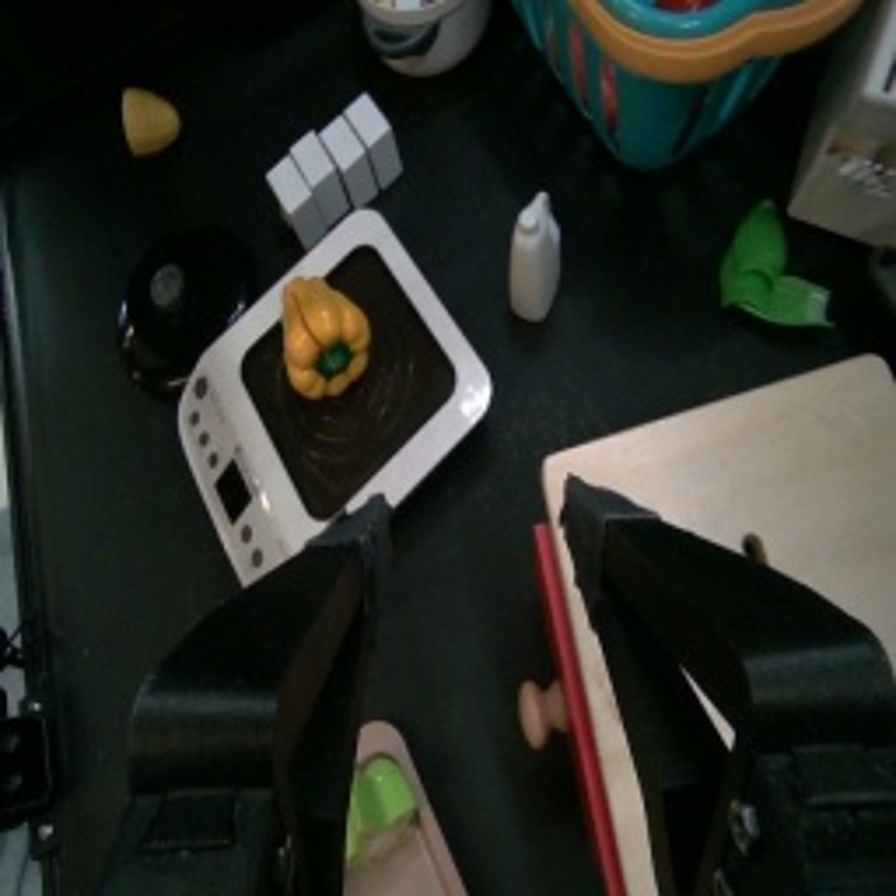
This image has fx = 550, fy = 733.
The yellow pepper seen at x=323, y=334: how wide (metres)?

0.049 metres

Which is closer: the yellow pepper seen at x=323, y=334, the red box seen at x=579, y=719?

the red box

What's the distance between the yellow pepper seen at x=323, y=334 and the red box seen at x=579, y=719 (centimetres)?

20.5 centimetres

